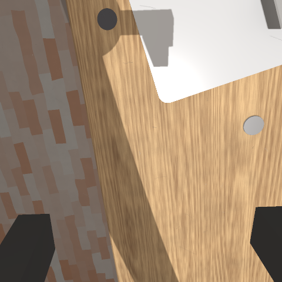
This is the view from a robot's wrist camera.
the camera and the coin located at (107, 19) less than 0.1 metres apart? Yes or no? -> No
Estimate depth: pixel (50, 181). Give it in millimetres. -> 1230 millimetres
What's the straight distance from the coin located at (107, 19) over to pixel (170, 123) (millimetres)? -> 133 millimetres
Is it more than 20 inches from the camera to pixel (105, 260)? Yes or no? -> Yes
